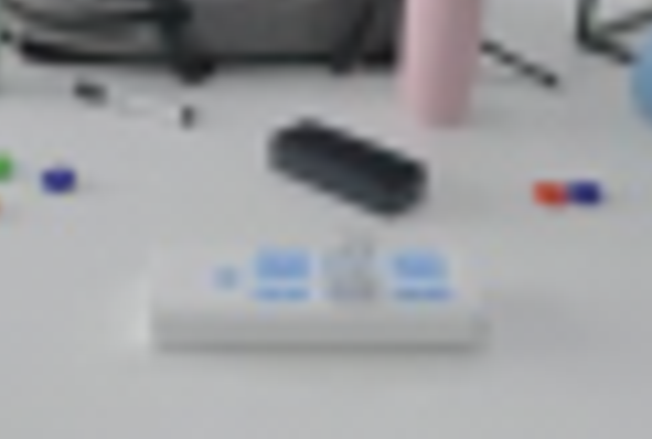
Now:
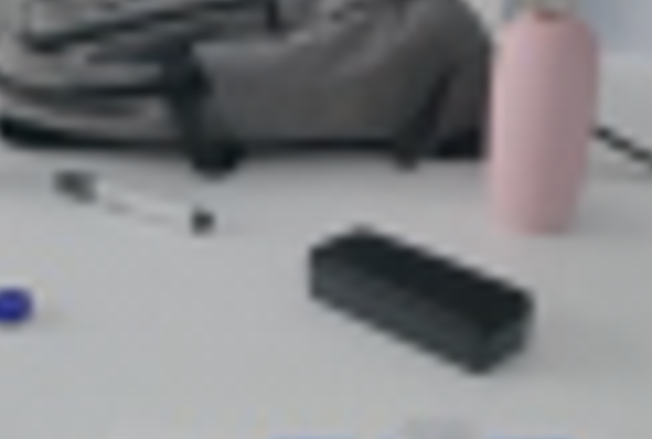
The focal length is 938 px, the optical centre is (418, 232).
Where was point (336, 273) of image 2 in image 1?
[288, 150]
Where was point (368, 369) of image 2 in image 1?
[313, 215]
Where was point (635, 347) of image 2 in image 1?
[499, 204]
